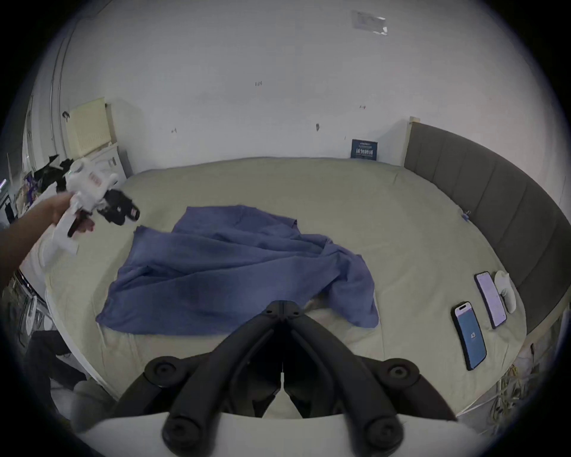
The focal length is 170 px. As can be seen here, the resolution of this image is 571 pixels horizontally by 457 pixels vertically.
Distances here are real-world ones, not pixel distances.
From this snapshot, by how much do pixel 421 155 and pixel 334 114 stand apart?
55.1 centimetres

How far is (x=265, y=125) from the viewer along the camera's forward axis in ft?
2.90

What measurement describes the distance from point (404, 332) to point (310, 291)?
0.18 m

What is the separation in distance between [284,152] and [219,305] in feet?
3.16

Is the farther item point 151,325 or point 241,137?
point 241,137

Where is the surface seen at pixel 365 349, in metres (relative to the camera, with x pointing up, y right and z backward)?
(-0.180, 0.118, -0.192)

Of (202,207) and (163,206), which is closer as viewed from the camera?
(202,207)

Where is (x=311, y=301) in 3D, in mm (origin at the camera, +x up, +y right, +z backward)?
(-122, 43, -264)

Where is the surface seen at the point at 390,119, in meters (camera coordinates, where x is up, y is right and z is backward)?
(0.681, 0.653, -0.772)

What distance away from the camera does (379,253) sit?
1.094ft

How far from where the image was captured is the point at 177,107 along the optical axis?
78.9 centimetres

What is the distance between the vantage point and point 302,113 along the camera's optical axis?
833 millimetres

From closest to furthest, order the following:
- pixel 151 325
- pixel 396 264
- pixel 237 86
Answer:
pixel 151 325
pixel 396 264
pixel 237 86

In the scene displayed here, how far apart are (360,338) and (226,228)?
1.157 feet

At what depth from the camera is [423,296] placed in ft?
0.78

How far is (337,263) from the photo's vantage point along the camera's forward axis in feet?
0.87

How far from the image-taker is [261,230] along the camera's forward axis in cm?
38.0

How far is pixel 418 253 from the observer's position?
0.32 meters

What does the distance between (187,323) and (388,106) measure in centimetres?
129.8

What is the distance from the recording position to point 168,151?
98.3cm

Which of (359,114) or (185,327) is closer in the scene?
(185,327)

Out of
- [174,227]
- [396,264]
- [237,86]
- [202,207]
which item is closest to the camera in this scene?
[396,264]

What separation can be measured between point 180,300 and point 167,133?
1.25 m
